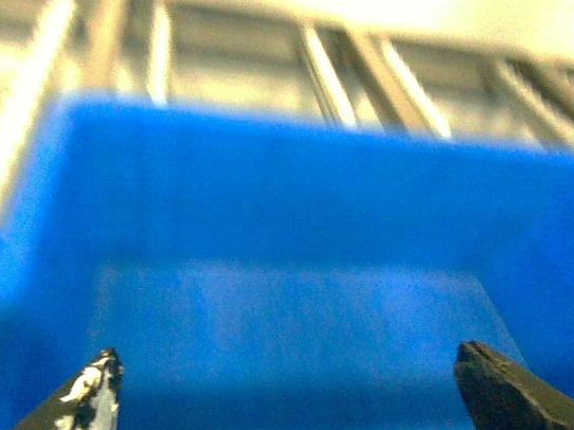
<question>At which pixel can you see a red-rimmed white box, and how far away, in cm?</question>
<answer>I can't tell, because I don't see any red-rimmed white box.</answer>
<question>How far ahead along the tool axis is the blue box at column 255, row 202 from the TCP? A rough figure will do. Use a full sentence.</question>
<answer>In the gripper's forward direction, the gap from the tips to the blue box at column 255, row 202 measures 24 cm.</answer>
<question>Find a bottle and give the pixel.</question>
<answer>I don't see the bottle anywhere in the frame.</answer>
